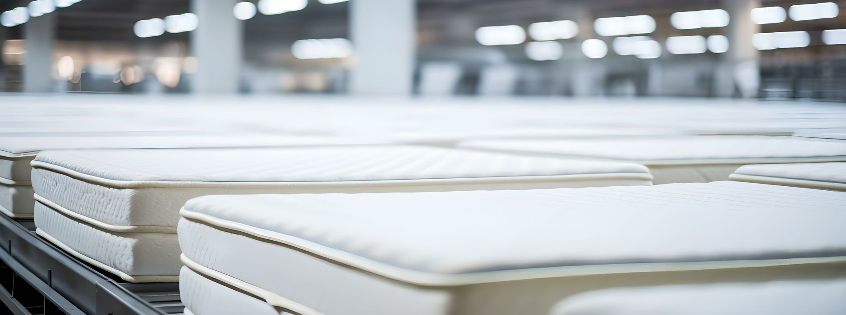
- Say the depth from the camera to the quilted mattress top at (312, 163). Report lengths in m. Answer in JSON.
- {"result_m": 3.32}
